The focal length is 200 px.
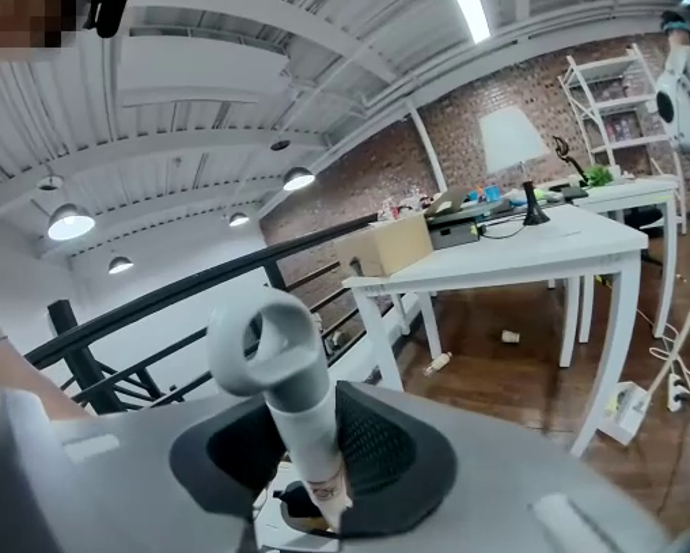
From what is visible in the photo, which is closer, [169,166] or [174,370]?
[169,166]

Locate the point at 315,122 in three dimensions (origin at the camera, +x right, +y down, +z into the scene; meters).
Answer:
(-0.456, -2.754, 3.174)

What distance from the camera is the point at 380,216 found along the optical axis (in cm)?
137.6

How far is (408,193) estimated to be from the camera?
130.45 inches

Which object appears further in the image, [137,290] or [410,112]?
[137,290]

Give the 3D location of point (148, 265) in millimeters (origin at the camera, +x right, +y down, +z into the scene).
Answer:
(-4877, -307, 3809)

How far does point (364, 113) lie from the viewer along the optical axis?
282.1cm

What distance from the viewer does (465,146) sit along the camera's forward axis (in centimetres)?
249.9

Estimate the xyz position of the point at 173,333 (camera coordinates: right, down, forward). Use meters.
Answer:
(-4.296, 1.447, 4.029)

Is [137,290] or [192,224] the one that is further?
[192,224]

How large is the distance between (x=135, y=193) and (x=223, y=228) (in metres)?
3.033

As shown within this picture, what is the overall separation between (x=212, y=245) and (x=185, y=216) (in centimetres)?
112.1

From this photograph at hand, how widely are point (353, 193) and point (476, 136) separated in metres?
2.325

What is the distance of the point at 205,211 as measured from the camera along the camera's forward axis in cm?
498.9

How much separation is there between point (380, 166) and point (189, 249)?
16.802 feet

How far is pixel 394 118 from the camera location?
2.860 metres

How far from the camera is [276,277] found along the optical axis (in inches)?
39.36

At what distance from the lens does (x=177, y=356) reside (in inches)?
149.65

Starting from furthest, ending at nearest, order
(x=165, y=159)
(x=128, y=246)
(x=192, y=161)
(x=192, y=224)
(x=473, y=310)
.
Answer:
(x=192, y=224), (x=128, y=246), (x=192, y=161), (x=165, y=159), (x=473, y=310)

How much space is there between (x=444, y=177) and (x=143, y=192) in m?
5.071

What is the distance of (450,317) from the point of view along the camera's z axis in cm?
163.3

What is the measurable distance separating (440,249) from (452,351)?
893 millimetres

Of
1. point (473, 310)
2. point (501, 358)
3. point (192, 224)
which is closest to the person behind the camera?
point (501, 358)
